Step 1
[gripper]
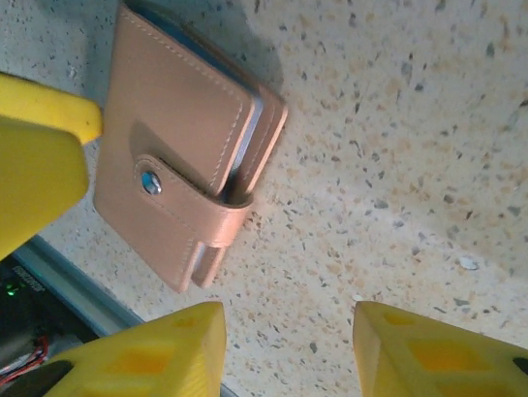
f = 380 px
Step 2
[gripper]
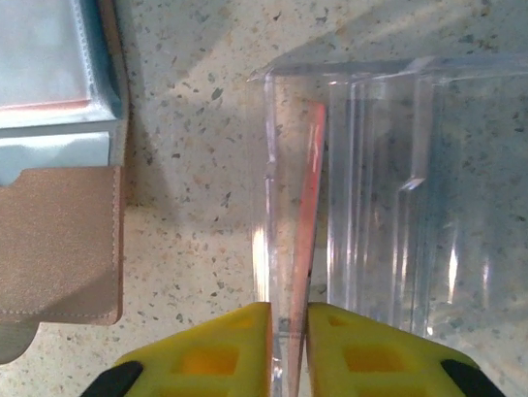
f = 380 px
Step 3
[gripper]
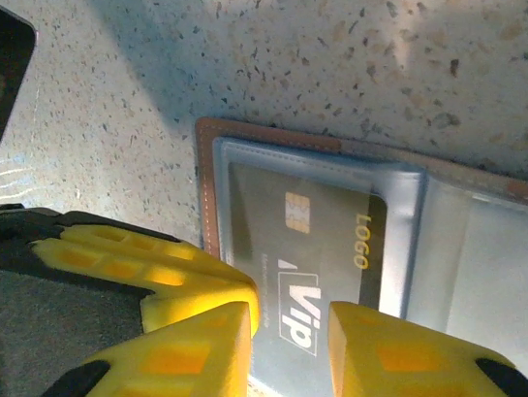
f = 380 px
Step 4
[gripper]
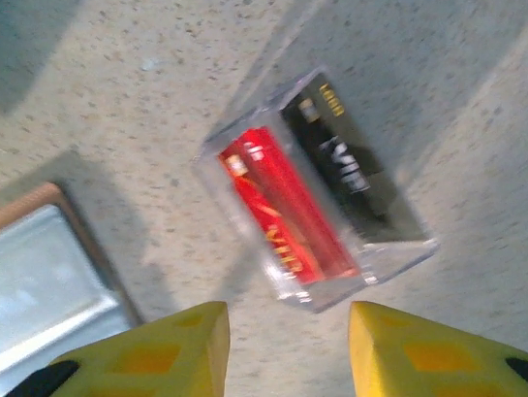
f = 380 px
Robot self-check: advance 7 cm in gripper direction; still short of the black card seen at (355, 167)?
yes
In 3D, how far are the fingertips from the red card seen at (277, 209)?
10.5 cm
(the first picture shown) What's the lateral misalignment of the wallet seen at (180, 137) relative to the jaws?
left 3.9 cm
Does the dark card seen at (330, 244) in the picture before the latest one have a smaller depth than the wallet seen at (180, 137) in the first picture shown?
yes
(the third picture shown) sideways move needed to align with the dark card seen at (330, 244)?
right 1.1 cm
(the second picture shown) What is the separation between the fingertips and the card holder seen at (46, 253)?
10.4 cm
